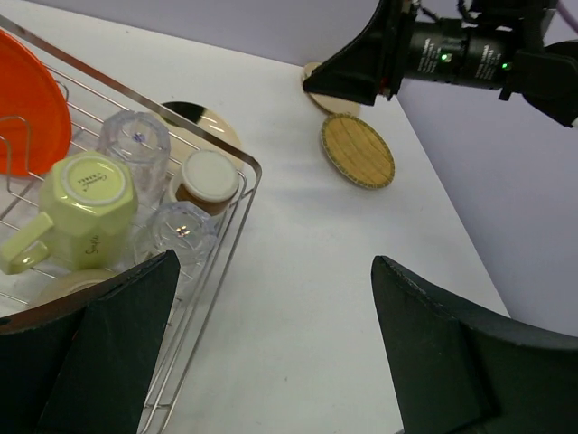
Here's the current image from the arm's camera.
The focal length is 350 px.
Q: Does the right half of the photo contain more or less of the orange round plate at pixel (31, 95) than the left half?
A: less
Q: To bring the yellow mug to the middle of the view, should the image content be dragged right or left?
A: right
Q: Would cropping away the left half of the photo leave the orange round plate at pixel (31, 95) in it?
A: no
